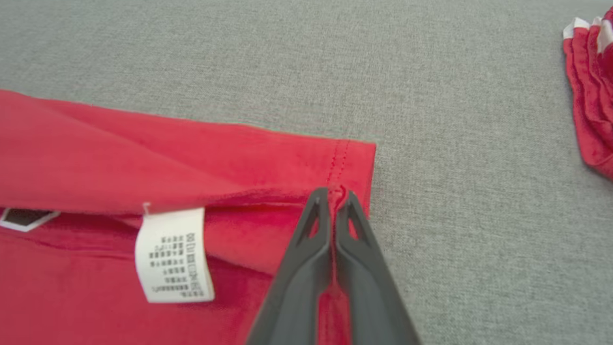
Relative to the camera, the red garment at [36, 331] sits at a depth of 12.0 centimetres.
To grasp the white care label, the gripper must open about 2.4 centimetres.
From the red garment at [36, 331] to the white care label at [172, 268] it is 7.0 centimetres.
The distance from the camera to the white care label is 10.6 centimetres.
